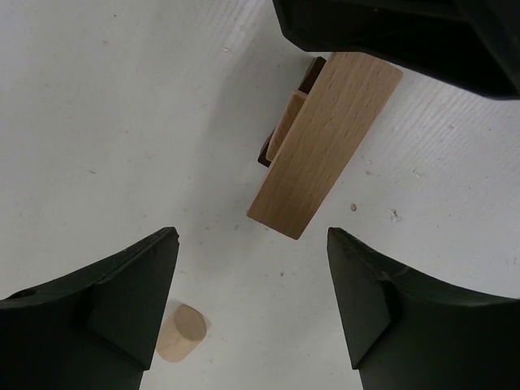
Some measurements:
**Which side of the pale tan wooden plank at 353,88 is the pale round wooden cylinder at 183,331 not on, right or left? Answer in JSON.**
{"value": "right"}

**Which of the pale tan wooden plank at 353,88 or the pale round wooden cylinder at 183,331 could a straight wire from the camera reach only using the longer length? Answer in JSON.**
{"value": "the pale round wooden cylinder"}

**If the arm carries something sideways from the pale round wooden cylinder at 183,331 to the pale tan wooden plank at 353,88, which direction does it move across the picture, left or right? Answer in JSON.**
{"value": "right"}

**If the camera's far clipping plane were pulled steadily inward, which of the pale round wooden cylinder at 183,331 or the pale tan wooden plank at 353,88 would get clipped first? Answer in JSON.**
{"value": "the pale round wooden cylinder"}

